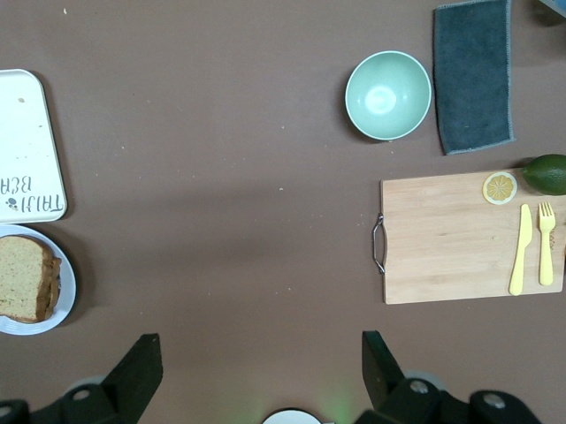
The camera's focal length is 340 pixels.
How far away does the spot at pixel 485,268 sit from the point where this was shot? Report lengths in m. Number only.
0.627

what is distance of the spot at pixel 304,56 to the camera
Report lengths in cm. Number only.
57.1

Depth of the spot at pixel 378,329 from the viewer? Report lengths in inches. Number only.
26.3

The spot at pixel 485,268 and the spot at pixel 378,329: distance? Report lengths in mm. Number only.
230

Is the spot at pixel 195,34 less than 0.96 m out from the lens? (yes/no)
Yes.

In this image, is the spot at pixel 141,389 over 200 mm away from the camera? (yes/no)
No.

